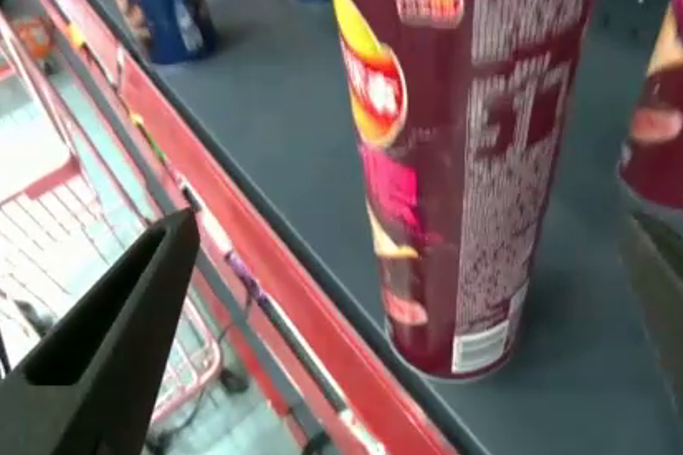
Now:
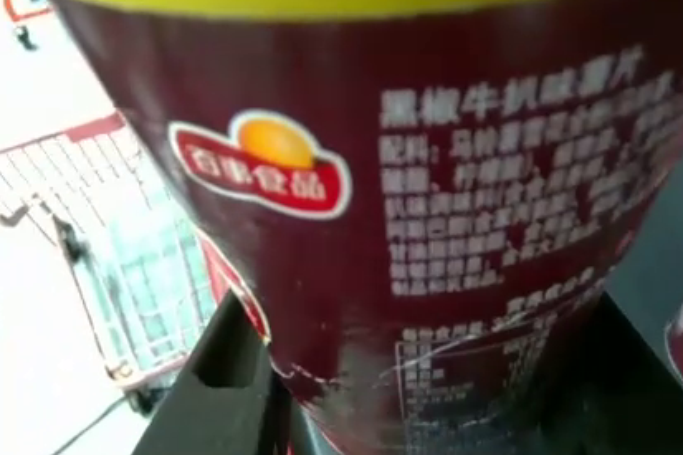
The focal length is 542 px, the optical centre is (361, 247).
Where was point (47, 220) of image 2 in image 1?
[6, 303]
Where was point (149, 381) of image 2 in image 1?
[156, 426]
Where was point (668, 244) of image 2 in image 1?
[599, 110]
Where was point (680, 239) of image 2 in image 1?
[606, 104]
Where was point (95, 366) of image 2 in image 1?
hidden
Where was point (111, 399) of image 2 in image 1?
out of view
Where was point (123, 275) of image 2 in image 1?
hidden
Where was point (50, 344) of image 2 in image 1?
hidden
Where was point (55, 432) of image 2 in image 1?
out of view
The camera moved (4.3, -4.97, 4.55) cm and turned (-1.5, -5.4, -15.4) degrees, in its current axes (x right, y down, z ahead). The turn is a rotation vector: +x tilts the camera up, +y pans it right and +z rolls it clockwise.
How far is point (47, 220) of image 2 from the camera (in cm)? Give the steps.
Same point in image 1: (6, 303)
Lens distortion: small
Without the rotation = (6, 303) rotated by (1.5, 5.4, 15.4) degrees = (74, 202)
Disparity in x = 74 - 47 = 27 px
Pixels from centre = 74 - 361 = -287 px
Depth = (focal length * move right - pixels from centre * move ahead) / disparity = (542 * 4.3 - (-287) * 4.55) / 27 = (2330.6 - (-1305.85)) / 27 = 3636.45 / 27 = 134.7 cm
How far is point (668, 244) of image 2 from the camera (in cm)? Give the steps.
Same point in image 1: (599, 110)
Lens distortion: small
Without the rotation = (599, 110) rotated by (1.5, 5.4, 15.4) degrees = (696, 167)
Disparity in y = 167 - 244 = -77 px
Pixels from centre = 167 - 247 = -80 px
Depth = (focal length * move down - pixels from centre * move ahead) / disparity = (542 * (-4.97) - (-80) * 4.55) / (-77) = (-2693.74 - (-364)) / (-77) = -2329.74 / (-77) = 30.3 cm
